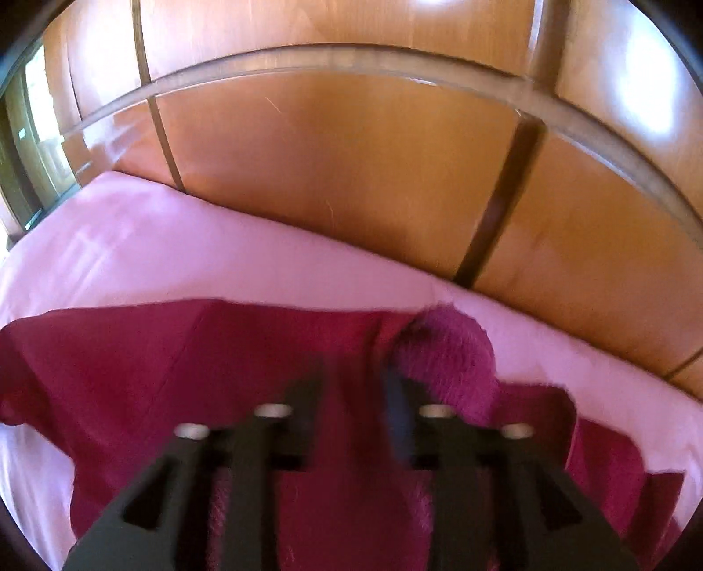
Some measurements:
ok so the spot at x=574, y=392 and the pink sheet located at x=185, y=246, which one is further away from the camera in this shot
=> the pink sheet located at x=185, y=246
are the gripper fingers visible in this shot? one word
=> Yes
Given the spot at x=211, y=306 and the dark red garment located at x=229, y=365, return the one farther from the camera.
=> the spot at x=211, y=306
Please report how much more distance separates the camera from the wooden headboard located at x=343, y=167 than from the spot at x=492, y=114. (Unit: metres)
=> 0.093 m
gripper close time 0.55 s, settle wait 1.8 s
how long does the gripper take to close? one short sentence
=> The gripper takes 0.55 s to close.
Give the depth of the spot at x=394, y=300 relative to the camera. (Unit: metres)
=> 0.223 m
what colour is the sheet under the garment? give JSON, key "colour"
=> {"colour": "pink"}
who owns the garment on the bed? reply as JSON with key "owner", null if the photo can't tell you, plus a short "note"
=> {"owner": null, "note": "can't tell who owns it from the photo"}
